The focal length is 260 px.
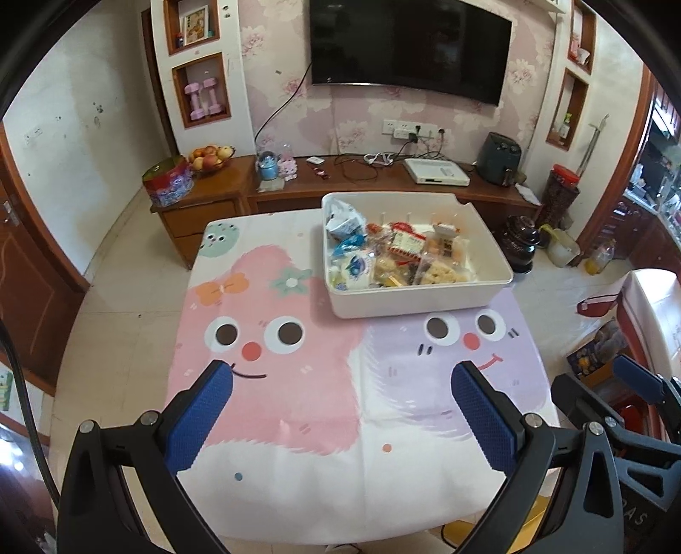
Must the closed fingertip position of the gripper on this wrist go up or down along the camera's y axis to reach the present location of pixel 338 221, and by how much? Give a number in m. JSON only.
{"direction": "up", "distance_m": 0.159}

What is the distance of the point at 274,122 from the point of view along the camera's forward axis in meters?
1.201

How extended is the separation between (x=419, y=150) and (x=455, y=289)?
1351 mm

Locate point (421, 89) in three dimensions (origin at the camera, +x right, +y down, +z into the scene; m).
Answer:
(0.432, -1.042, 1.026)

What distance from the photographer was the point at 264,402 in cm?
34.1

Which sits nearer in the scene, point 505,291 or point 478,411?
point 478,411

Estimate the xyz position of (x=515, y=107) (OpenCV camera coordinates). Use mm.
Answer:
(1109, -1142, 1055)

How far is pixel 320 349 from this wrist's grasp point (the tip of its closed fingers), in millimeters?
269

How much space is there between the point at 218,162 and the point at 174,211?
1.023 feet

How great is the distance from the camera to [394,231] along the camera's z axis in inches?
19.29

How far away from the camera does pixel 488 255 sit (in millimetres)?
430

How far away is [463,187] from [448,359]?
119.7cm

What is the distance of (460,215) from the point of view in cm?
52.1

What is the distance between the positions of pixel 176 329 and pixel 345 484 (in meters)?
1.189

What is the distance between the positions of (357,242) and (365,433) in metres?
0.309

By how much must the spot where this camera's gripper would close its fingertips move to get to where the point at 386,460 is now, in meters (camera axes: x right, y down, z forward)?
(0.064, 0.193, 0.161)

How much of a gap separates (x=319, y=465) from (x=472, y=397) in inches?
11.40

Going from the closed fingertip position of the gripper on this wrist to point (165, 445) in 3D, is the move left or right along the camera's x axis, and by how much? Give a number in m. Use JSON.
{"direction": "left", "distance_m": 0.051}

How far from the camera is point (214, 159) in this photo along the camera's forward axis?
103.7 cm

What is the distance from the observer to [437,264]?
405 millimetres

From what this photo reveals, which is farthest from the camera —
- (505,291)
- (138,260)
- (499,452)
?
(138,260)

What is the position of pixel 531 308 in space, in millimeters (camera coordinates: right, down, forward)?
(1102, 109, 1195)

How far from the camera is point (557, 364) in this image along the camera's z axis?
0.986 m

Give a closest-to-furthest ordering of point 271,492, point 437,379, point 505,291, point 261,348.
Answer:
point 271,492
point 437,379
point 261,348
point 505,291

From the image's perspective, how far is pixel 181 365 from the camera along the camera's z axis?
1.209 feet

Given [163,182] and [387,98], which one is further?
[387,98]

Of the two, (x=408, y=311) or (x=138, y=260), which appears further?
(x=138, y=260)
